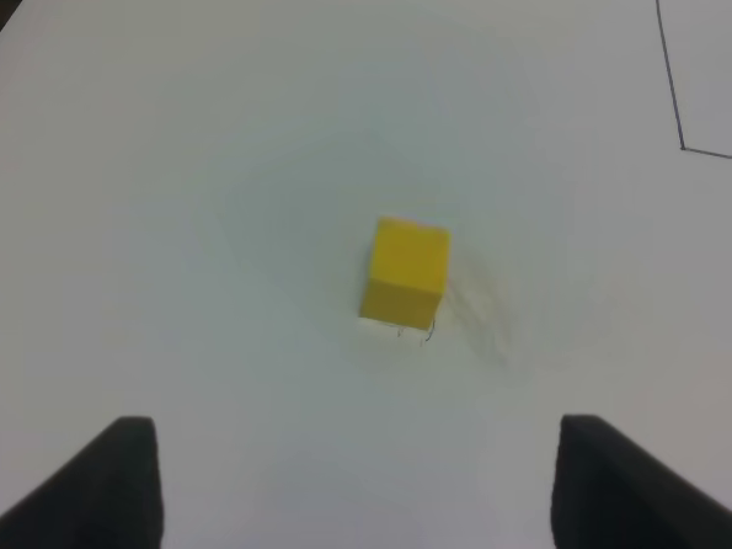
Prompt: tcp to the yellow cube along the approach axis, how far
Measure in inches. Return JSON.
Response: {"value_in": 9.1}

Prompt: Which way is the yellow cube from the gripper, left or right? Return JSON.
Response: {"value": "right"}

